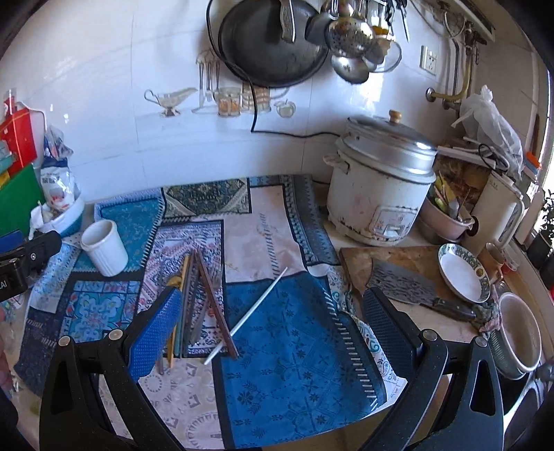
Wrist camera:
In the depth comparison of the point at x=283, y=410 and the point at x=228, y=98, the closer one is the point at x=283, y=410.
Between the point at x=277, y=348 and the point at x=157, y=178, the one lying at greater depth is the point at x=157, y=178.
Of the point at x=130, y=269 and the point at x=224, y=129, the camera is farther from the point at x=224, y=129.
The distance from the camera to the point at x=349, y=269 comes out to 397 mm.
